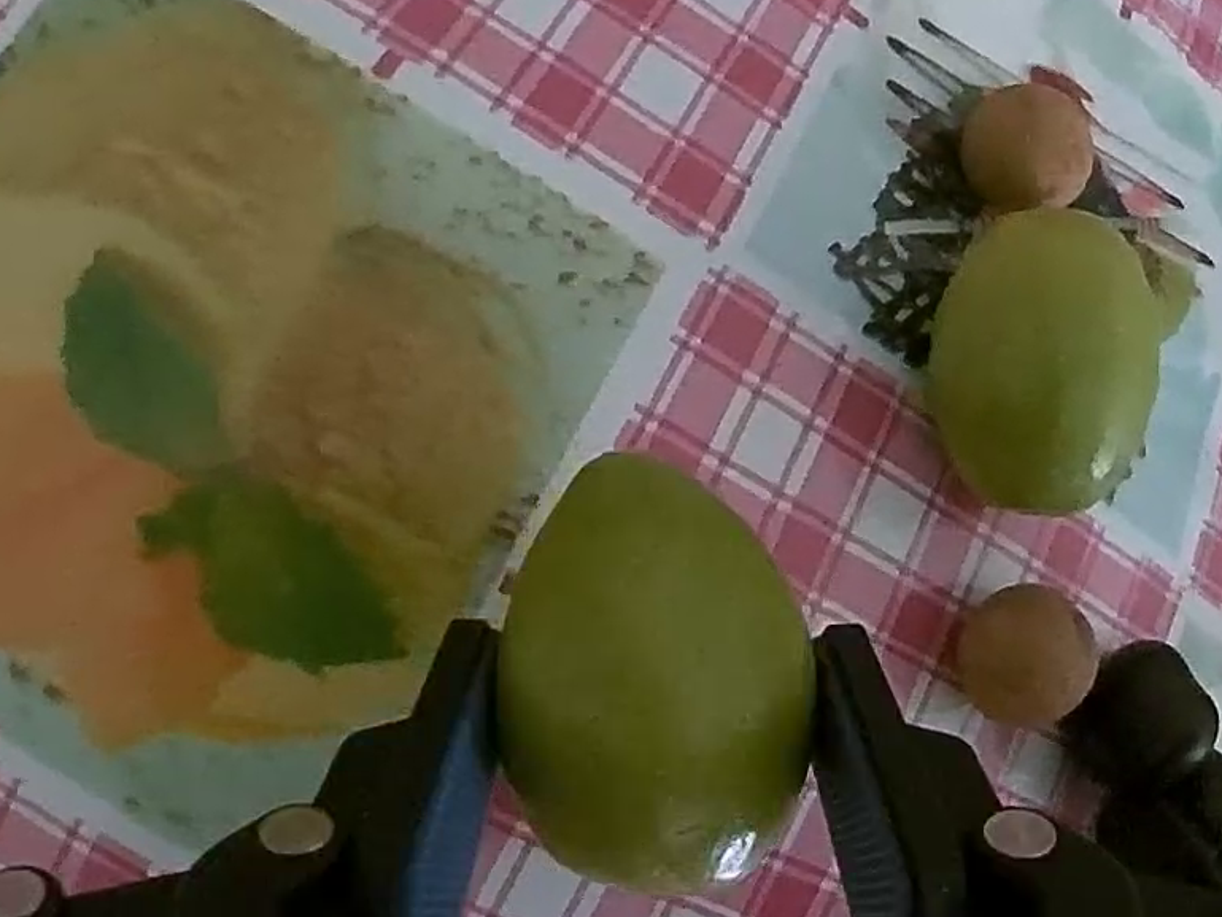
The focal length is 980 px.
Does the green mango near (653, 679) measure wider than 18 millimetres across?
(A) Yes (B) No
A
Camera-to-brown kiwi near (1022, 150) range?
(A) 164 millimetres (B) 75 millimetres
A
How much is the distance from the green mango near (653, 679) to the brown kiwi near (1022, 150)?
(A) 121 millimetres (B) 511 millimetres (C) 248 millimetres (D) 1050 millimetres
A
